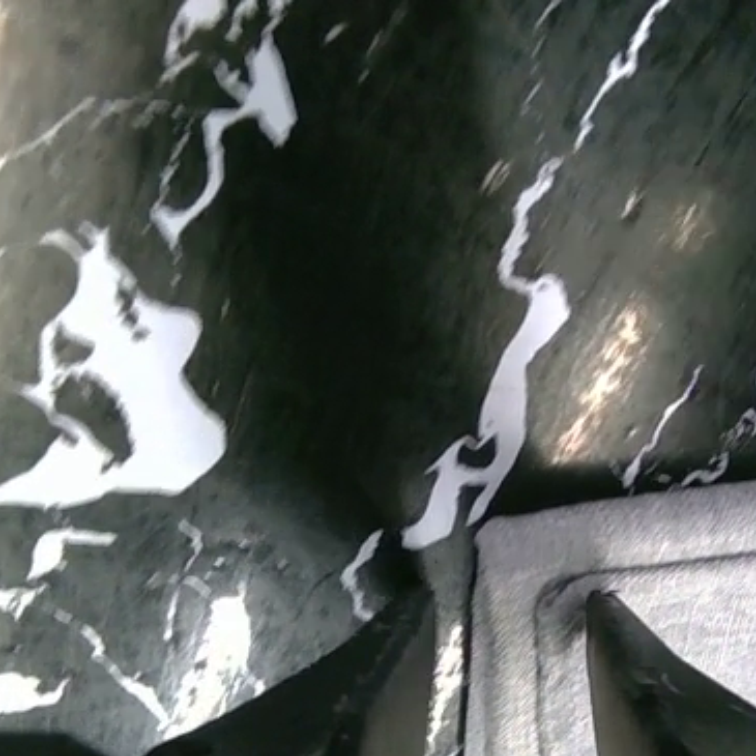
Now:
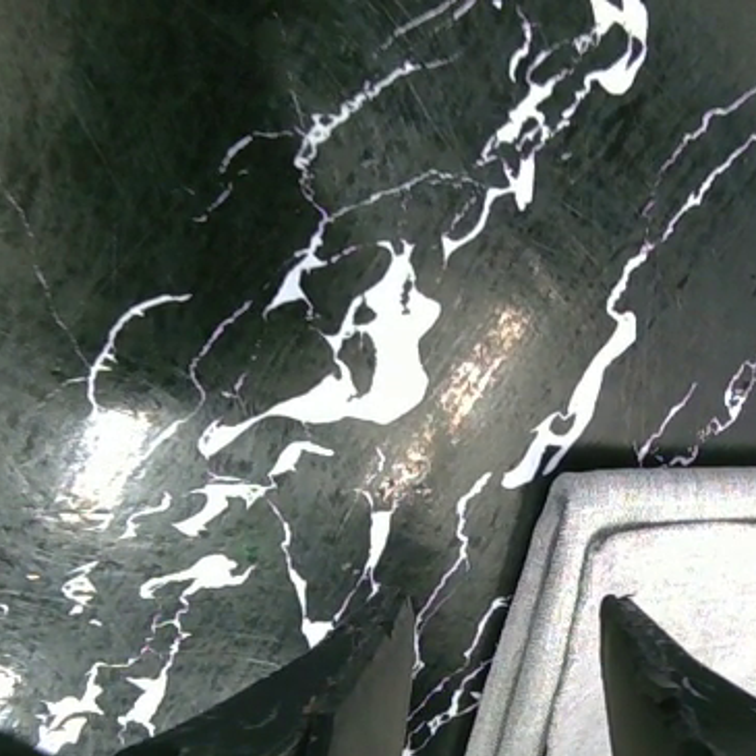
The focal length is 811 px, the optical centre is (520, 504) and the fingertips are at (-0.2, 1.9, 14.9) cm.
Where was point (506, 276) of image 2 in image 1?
[297, 252]
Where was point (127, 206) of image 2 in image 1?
out of view
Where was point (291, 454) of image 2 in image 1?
[49, 548]
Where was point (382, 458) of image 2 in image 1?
[195, 535]
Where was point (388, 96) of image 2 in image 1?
out of view
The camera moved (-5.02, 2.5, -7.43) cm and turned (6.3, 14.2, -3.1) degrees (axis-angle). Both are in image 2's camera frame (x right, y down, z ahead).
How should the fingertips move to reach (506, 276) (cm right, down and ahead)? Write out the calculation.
Same point in image 1: (297, 252)
Lens distortion: small
With the camera's turn undone = (297, 252) rotated by (-6.3, -14.2, 3.1) degrees = (84, 308)
Disparity in x = 84 − 506 = -422 px
Pixels from centre = 84 − 520 = -436 px
Depth = (focal length × move right − pixels from centre × move ahead) / disparity = (811 × (-5.02) − (-436) × (-7.43)) / (-422) = (-4071.22 − 3239.48) / (-422) = -7310.7 / (-422) = 17.3 cm
Right of the camera = (x − centre x) × depth / focal length = (506 − 520) × 17.3 / 811 = -0.3 cm
Down from the camera = (y − centre y) × depth / focal length = (276 − 504) × 17.3 / 811 = -4.9 cm
Offset = (right, down, depth) − fingertips = (-0.3, -4.9, 17.3) − (-0.2, 1.9, 14.9) = (-0.1, -6.8, 2.4) cm
Is that point where the fingertips would close? no
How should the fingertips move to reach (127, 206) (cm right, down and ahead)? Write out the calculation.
Same point in image 1: out of view, so can't triangulate
Depth ≈ 13.3 cm
Right of the camera = (x − centre x) × depth / focal length = (127 − 520) × 13.3 / 811 = -6.4 cm
Down from the camera = (y − centre y) × depth / focal length = (206 − 504) × 13.3 / 811 = -4.9 cm
Offset = (right, down, depth) − fingertips = (-6.4, -4.9, 13.3) − (-0.2, 1.9, 14.9) = (-6.2, -6.8, -1.6) cm
Is that point where the fingertips would close? no
